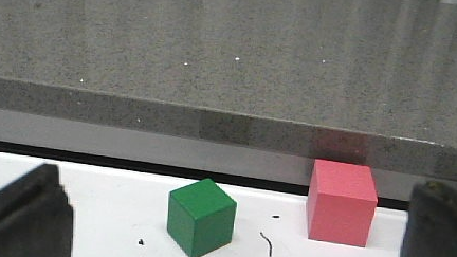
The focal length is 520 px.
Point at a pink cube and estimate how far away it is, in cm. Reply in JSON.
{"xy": [341, 198], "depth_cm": 51.0}
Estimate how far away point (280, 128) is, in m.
0.566
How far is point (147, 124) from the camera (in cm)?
58.0
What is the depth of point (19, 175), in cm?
57.4
